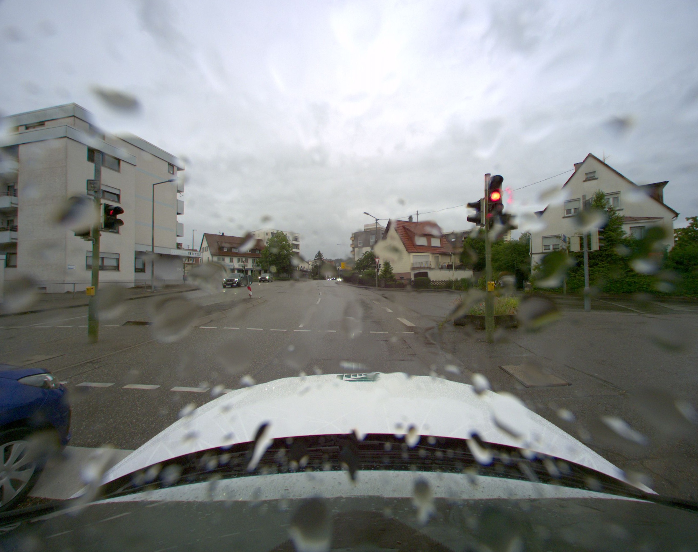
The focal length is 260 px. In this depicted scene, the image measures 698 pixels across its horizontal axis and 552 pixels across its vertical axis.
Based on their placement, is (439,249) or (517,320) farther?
(439,249)

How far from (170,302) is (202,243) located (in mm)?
67727

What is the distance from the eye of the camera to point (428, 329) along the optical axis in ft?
24.0

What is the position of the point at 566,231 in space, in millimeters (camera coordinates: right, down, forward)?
(17922, -3519, 21980)

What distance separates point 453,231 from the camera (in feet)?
195

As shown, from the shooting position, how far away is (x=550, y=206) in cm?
2269

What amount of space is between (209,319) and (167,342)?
2584 millimetres

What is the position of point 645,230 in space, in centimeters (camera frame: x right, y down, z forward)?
(2108, -313, 1886)

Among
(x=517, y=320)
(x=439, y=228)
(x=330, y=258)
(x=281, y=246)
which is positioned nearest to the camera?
(x=517, y=320)

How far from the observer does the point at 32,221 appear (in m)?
20.7

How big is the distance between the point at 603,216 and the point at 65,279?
39.8m

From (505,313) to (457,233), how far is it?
182 feet

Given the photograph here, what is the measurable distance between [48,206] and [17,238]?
390 centimetres

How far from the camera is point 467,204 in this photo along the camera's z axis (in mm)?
5902

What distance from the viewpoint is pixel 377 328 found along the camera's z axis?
297 inches

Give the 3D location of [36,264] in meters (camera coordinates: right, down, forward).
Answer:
(-24.99, -0.79, 20.56)

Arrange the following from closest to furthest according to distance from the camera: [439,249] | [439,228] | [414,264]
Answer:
[414,264], [439,249], [439,228]

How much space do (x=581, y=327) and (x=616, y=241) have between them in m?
17.8

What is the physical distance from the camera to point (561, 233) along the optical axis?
72.7 feet

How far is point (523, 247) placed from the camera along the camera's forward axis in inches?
1102

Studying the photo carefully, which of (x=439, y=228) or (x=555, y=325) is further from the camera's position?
(x=439, y=228)

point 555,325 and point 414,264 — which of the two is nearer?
point 555,325

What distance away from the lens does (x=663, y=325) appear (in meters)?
6.31
